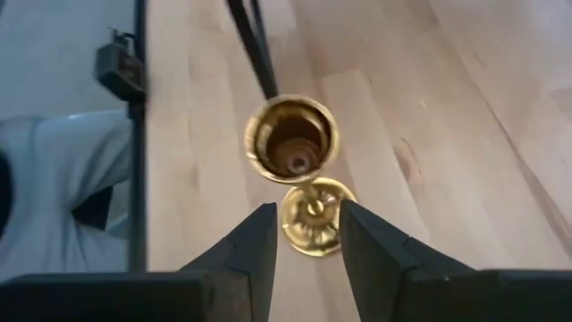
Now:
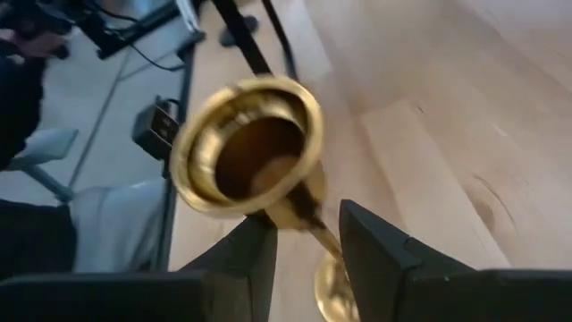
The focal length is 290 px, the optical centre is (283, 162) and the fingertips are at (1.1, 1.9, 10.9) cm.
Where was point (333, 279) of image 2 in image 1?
[297, 211]
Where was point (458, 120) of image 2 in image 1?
[396, 91]
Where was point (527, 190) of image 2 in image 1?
[434, 153]
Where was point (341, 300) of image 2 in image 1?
[301, 224]
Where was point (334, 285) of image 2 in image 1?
[297, 215]
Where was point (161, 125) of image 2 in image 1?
[125, 66]
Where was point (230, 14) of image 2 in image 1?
out of view
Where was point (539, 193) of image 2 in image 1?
[441, 156]
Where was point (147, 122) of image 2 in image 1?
[113, 63]
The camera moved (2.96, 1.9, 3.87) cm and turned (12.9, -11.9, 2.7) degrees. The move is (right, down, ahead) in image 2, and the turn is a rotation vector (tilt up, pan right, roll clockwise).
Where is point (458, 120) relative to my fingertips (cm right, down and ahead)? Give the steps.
Match in image 1: (396, 91)
Lens distortion: small
With the camera's turn undone = (396, 91) rotated by (-12.9, 11.9, -2.7) degrees = (465, 147)
Parallax in y = 147 - 120 = 27 px
Pixels from centre = 147 - 162 = -15 px
Depth = (focal length * move down - pixels from centre * move ahead) / parallax = (290 * 1.9 - (-15) * 3.87) / 27 = (551 - (-58.05)) / 27 = 609.05 / 27 = 22.6 cm
Right of the camera ≈ 13.8 cm
Down from the camera ≈ -3.3 cm
Offset = (right, down, depth) - fingertips = (13.8, -3.3, 22.6) - (1.1, 1.9, 10.9) = (12.7, -5.2, 11.7) cm
Would closing now pinch that exact spot? no
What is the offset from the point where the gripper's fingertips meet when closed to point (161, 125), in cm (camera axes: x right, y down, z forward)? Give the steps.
Match in image 1: (125, 66)
Lens distortion: small
With the camera's turn undone = (125, 66) rotated by (-12.9, 11.9, -2.7) degrees = (199, 145)
Parallax in x = 199 - 161 = 38 px
Pixels from centre = 199 - 283 = -84 px
Depth = (focal length * move right - pixels from centre * move ahead) / parallax = (290 * 2.96 - (-84) * 3.87) / 38 = (858.4 - (-325.08)) / 38 = 1183.48 / 38 = 31.1 cm
Right of the camera = (x - centre x) * depth / focal length = (161 - 283) * 31.1 / 290 = -13.1 cm
Down from the camera = (y - centre y) * depth / focal length = (125 - 162) * 31.1 / 290 = -4.0 cm
Offset = (right, down, depth) - fingertips = (-13.1, -4.0, 31.1) - (1.1, 1.9, 10.9) = (-14.2, -5.9, 20.2) cm
Would closing now pinch that exact spot? no
